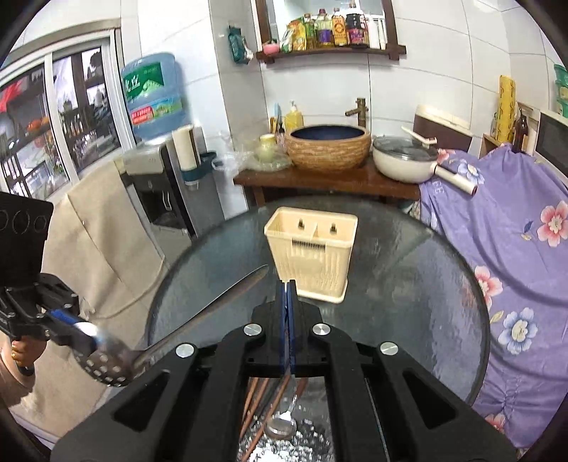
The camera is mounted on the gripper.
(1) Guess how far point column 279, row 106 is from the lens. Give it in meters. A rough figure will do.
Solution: Around 1.13 metres
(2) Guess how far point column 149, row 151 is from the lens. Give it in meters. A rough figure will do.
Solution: Around 0.74 metres
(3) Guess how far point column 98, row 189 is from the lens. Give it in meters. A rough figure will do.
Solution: Around 0.74 metres
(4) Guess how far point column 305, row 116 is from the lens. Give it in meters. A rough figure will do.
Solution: Around 1.12 metres
